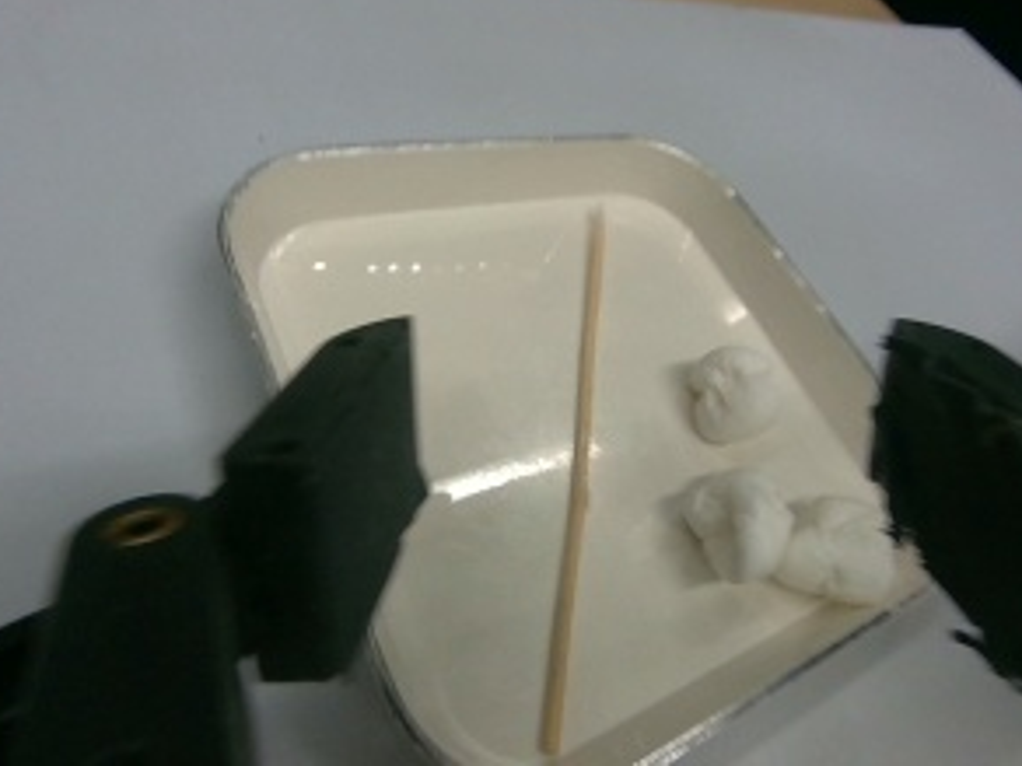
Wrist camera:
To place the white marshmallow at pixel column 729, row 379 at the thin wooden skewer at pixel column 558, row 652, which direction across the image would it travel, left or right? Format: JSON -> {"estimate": "left"}
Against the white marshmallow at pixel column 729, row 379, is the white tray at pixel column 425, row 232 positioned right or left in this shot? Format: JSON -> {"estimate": "left"}
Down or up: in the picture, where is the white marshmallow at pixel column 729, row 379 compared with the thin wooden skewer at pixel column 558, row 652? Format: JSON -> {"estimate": "up"}
